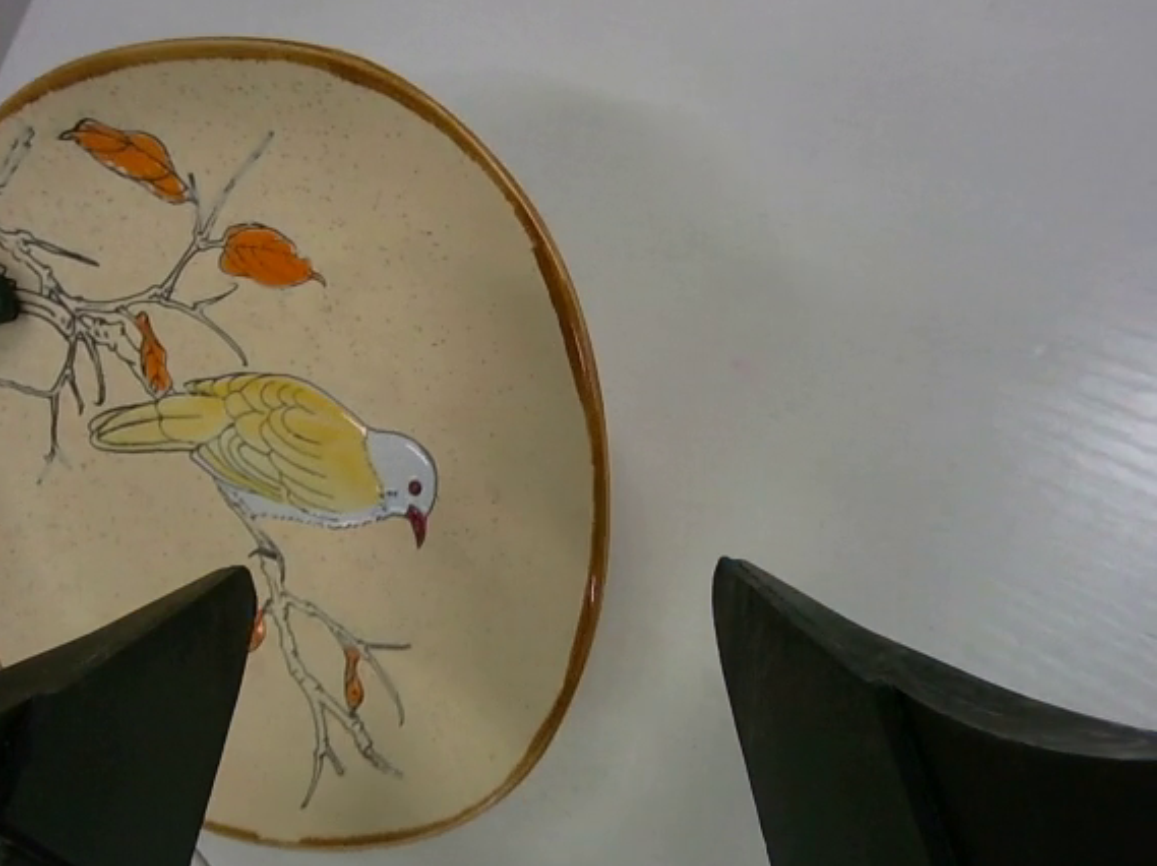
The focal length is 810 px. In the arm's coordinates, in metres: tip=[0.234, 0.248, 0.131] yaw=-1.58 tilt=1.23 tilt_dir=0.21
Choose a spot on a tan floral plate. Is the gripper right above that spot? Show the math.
Tan floral plate: at (295, 350)
Where the gripper would land: (562, 602)
Error right in the image ≈ -0.050 m
Error up in the image ≈ 0.059 m
Image right, in the arm's axes = (cos(yaw), sin(yaw)) = (cos(-1.58), sin(-1.58)) = (-0.009, -1.000)
Image up, in the arm's axes = (-sin(yaw), cos(yaw)) = (1.000, -0.009)
Move = error right * image right + error up * image up = -0.050 * (-0.009, -1.000) + 0.059 * (1.000, -0.009) = (0.059, 0.049) m
Target = tip + move = (0.234, 0.248) + (0.059, 0.049) = (0.293, 0.297) m
Distance to move = sqrt(0.059^2 + 0.049^2) = 0.077 m
Lined up (within 0.02 m)? 0.077 >= 0.02, so no
